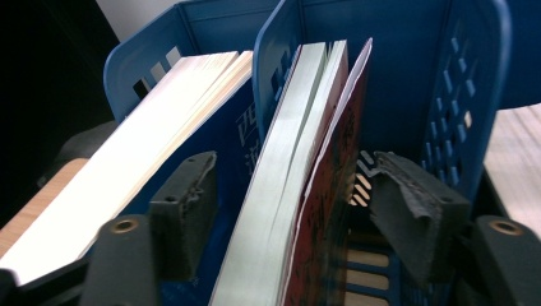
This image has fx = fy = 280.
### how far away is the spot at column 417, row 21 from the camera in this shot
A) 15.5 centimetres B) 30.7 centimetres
A

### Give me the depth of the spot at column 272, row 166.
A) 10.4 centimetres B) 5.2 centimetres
A

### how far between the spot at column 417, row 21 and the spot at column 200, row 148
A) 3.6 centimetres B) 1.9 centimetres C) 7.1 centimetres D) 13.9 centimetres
D

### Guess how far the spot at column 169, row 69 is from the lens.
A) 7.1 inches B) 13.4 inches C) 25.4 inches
A

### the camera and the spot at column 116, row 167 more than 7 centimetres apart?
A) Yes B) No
A

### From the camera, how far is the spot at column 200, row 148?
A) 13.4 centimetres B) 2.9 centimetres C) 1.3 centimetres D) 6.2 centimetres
A

